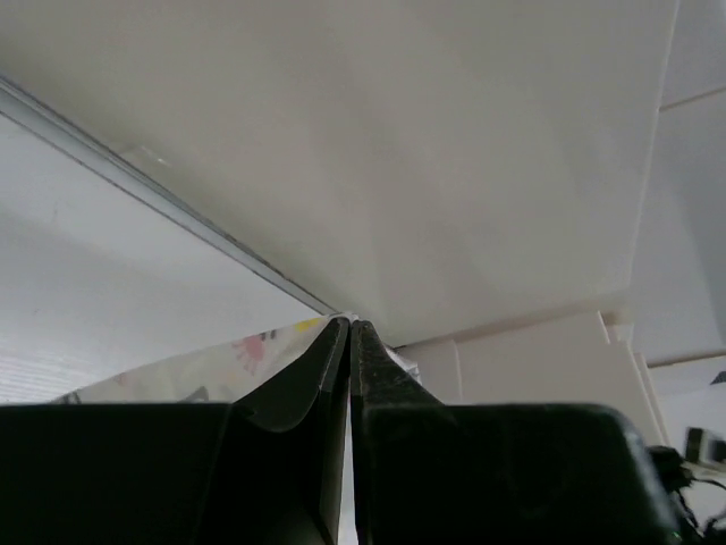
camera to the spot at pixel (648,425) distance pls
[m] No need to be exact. 0.84 m.
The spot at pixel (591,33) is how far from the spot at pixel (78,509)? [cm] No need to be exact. 49 cm.
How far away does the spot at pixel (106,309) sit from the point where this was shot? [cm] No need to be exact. 43 cm.
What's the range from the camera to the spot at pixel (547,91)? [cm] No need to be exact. 45 cm.
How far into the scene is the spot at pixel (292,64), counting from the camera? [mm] 404 mm.
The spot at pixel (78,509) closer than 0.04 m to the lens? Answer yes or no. Yes.
